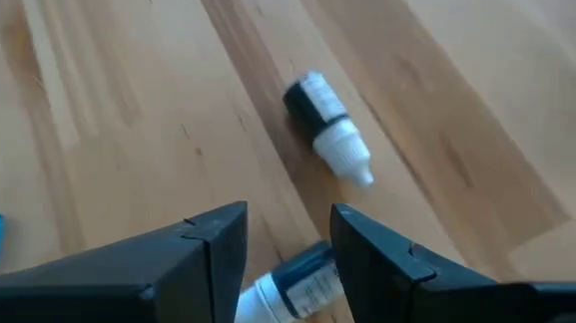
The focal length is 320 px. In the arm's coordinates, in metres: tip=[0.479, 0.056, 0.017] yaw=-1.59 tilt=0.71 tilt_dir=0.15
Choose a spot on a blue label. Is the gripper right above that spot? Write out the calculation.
Blue label: pixel (298, 281)
Going straight down, the gripper lands at: (296, 225)
Gap right in the picture ≈ 0.000 m
Gap up in the picture ≈ -0.021 m
Picture right, in the arm's axes = (cos(yaw), sin(yaw)) = (cos(-1.59), sin(-1.59)) = (-0.019, -1.000)
Picture up, in the arm's axes = (-sin(yaw), cos(yaw)) = (1.000, -0.019)
Move = gap right × picture right + gap up × picture up = 0.000 × (-0.019, -1.000) + (-0.021) × (1.000, -0.019) = (-0.021, 0.000) m
Goal = tip + move = (0.479, 0.056) + (-0.021, 0.000) = (0.458, 0.056) m
Length of the move = √((-0.021)² + 0.000²) = 0.021 m
Lined up (within 0.02 m)? 0.021 ≥ 0.02, so no
